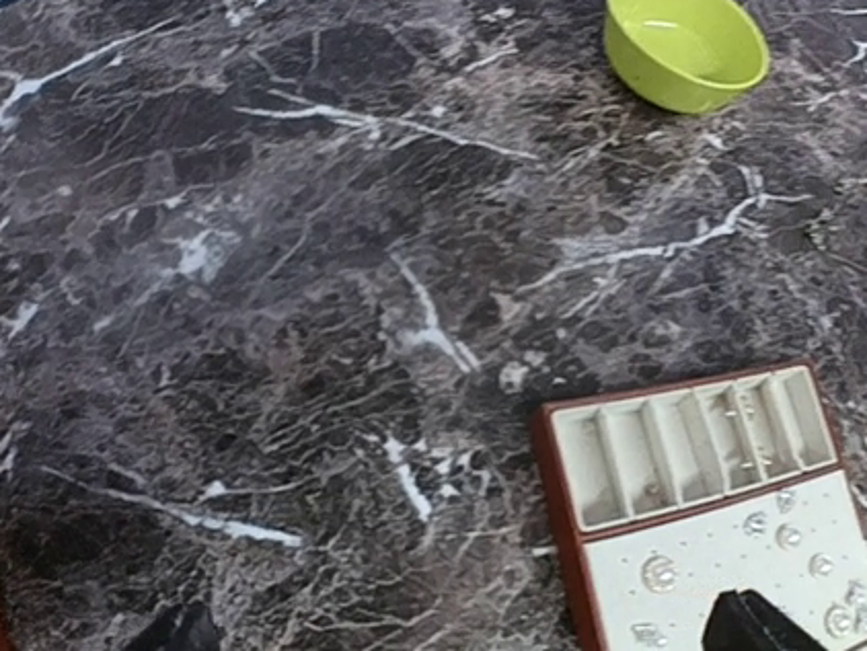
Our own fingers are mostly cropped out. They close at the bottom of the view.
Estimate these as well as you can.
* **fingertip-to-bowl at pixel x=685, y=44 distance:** 44.8 centimeters.
